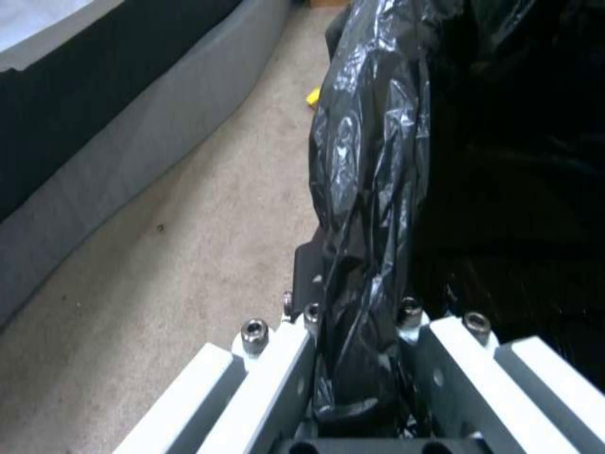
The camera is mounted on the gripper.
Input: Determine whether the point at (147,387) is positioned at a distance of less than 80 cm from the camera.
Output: Yes
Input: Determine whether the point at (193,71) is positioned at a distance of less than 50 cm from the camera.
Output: No
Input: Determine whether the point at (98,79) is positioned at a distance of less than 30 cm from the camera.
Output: No
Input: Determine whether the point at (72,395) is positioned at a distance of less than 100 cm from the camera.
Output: Yes
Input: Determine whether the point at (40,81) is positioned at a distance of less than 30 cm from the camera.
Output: No
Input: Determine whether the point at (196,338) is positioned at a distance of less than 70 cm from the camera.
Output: Yes
